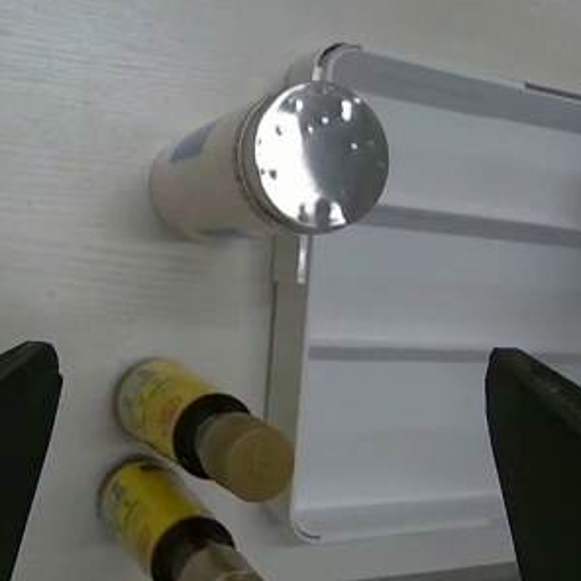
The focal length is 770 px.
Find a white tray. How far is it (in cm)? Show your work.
Location: (513, 234)
Edges: (445, 528), (482, 76)
Size in pixels = √((482 - 445)² + (528 - 76)²) = 454 px
True size ≈ 27.2 cm
Depth = focal length · true size / size in pixels = 770 · 27.2 / 454 = 46.1 cm
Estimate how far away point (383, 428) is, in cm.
47.5
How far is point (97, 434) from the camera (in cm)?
40.5
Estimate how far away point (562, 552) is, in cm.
10.6
